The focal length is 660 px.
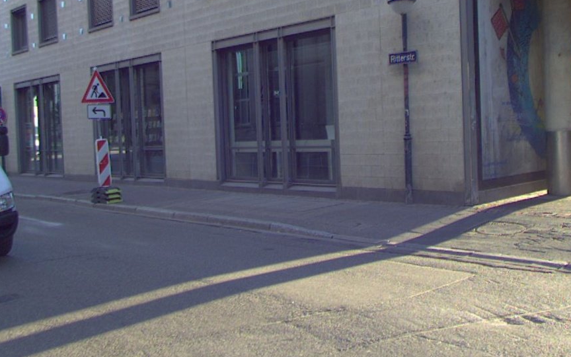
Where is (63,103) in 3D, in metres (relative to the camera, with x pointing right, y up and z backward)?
(-7.25, 2.35, -21.06)

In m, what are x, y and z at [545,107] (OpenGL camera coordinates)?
(4.91, 1.30, -12.60)

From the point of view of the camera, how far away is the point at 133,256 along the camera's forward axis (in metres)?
8.18

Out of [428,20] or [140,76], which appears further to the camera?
[140,76]

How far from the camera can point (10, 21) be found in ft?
77.7

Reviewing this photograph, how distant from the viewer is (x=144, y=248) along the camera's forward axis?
348 inches

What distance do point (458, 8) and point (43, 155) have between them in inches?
646

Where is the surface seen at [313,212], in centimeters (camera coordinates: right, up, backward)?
(46, -54, -1101)

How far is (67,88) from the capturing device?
20725mm

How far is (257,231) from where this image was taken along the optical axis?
1056cm

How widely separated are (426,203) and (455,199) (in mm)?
475

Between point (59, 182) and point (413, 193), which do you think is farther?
point (59, 182)

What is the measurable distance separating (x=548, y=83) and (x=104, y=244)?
28.2ft

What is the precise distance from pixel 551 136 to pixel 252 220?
18.4 ft

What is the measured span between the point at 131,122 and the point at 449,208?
10737mm

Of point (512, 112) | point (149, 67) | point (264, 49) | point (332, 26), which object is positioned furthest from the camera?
point (149, 67)

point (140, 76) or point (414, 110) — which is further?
point (140, 76)

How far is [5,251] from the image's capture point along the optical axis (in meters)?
8.49

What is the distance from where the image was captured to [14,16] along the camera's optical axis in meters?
23.7

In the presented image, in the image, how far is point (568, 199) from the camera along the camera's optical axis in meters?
10.8

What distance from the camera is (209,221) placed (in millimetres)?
11637

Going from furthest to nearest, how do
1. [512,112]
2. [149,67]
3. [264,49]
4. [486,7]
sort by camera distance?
1. [149,67]
2. [264,49]
3. [512,112]
4. [486,7]

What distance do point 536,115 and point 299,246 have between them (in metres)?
6.13
